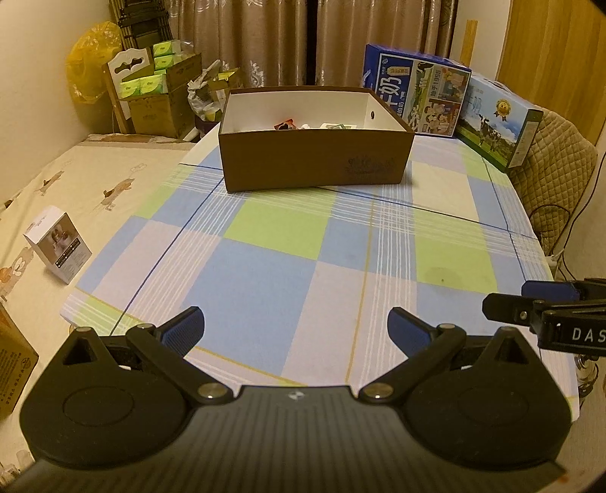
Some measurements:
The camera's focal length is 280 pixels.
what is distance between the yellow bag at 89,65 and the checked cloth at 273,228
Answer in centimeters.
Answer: 151.3
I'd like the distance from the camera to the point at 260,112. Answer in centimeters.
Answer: 62.5
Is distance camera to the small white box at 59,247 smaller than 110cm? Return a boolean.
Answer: True
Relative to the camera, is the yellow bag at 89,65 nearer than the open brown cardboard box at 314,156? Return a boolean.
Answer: False
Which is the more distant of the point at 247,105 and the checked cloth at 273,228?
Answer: point at 247,105
